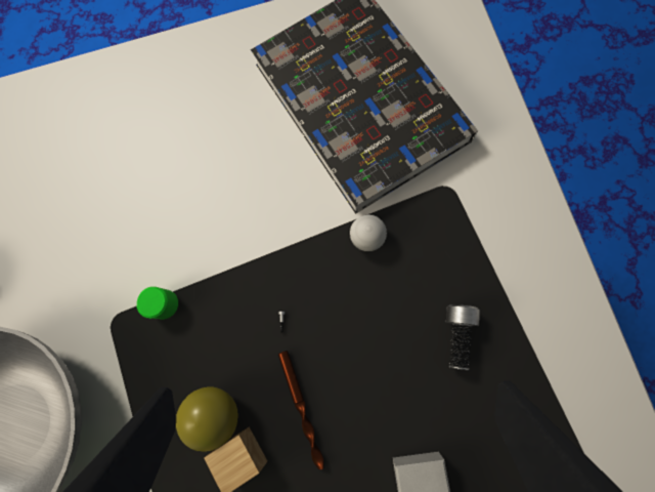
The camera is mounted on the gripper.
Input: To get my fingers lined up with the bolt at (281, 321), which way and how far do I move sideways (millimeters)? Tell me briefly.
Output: Estimate: 40 mm to the left.
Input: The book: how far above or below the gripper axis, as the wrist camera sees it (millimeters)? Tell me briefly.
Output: Should be 75 mm up.
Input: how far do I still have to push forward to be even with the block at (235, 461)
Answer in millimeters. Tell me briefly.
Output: The block at (235, 461): 167 mm.
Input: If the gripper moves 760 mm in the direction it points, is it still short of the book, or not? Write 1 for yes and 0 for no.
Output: 0
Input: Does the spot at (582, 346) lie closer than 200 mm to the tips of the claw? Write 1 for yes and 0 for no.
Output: 0
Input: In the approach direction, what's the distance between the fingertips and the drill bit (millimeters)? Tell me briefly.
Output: Looks like 201 mm.
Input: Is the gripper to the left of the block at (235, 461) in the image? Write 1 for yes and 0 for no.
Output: 0
